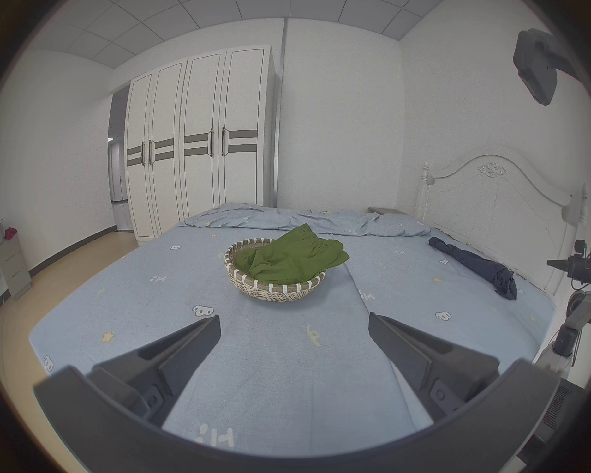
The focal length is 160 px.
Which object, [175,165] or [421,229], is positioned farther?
[175,165]

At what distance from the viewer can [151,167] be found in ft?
4.002

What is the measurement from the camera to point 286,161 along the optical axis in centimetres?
174.5

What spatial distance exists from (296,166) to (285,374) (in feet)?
6.096

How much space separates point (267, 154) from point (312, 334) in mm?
1576

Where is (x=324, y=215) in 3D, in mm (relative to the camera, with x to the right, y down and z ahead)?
(197, -145, 1092)

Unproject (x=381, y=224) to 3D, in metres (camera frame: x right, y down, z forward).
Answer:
(0.544, -0.078, 0.960)

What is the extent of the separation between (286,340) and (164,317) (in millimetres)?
275

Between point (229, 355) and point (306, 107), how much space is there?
2111 millimetres

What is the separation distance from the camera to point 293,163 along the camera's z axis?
5.764 feet

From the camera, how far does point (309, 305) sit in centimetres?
37.4

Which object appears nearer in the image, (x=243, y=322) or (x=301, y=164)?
(x=243, y=322)

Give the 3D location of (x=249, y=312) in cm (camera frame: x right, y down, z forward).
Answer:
(-10.3, 16.9, 34.0)

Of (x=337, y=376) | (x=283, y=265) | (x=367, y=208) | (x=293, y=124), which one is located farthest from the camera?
(x=367, y=208)

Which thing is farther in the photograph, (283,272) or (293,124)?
(293,124)

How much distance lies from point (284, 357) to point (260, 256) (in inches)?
9.43

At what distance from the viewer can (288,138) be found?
1656 millimetres

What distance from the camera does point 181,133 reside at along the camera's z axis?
3.731ft

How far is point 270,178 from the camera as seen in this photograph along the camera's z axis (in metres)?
1.765

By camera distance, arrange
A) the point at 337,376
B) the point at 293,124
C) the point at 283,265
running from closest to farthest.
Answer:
the point at 337,376 < the point at 283,265 < the point at 293,124

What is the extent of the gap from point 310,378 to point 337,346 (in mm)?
82

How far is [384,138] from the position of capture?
165.6cm

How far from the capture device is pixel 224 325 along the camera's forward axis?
296 millimetres
